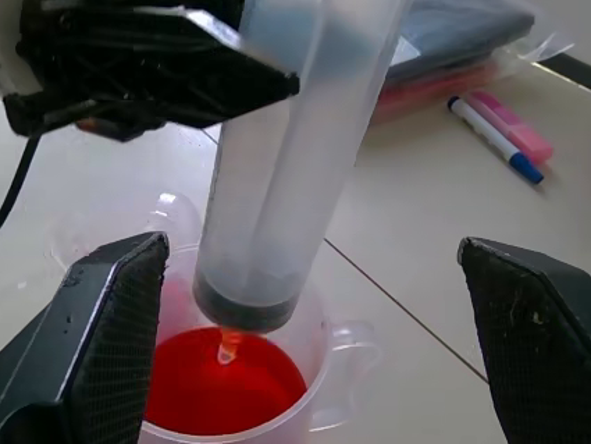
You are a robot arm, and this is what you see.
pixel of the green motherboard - not found
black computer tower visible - no
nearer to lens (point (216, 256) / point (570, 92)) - point (216, 256)
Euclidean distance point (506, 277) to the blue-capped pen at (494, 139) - 18.1 inches
